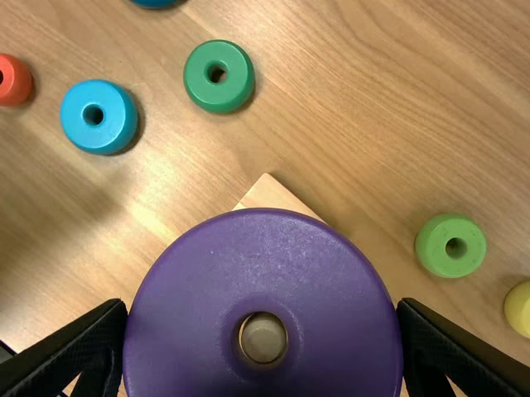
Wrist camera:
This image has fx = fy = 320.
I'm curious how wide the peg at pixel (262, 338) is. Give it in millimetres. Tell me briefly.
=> The width of the peg at pixel (262, 338) is 13mm.
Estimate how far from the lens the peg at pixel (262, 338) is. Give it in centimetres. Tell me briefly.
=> Relative to the camera, the peg at pixel (262, 338) sits at a depth of 8.9cm.
